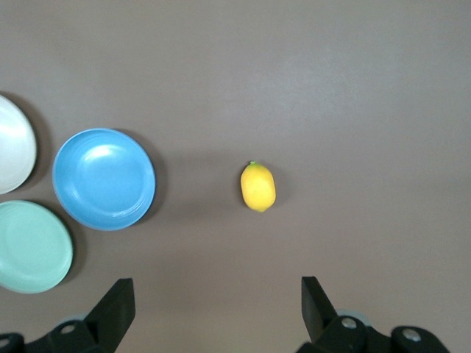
the lemon camera distance:
19.6 inches
length (the lemon):
3.6 inches
width of the lemon:
2.3 inches
the blue plate near column 104, row 176 width (real):
8.0 inches
